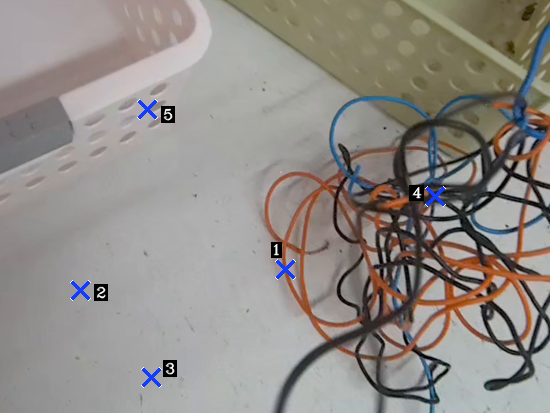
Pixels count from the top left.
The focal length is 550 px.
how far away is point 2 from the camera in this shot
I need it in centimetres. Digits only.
24.6
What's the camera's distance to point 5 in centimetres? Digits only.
23.7
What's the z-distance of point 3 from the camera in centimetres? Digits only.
24.2
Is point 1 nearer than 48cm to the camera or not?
yes
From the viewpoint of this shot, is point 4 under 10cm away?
no
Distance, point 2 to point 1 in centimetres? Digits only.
9.5
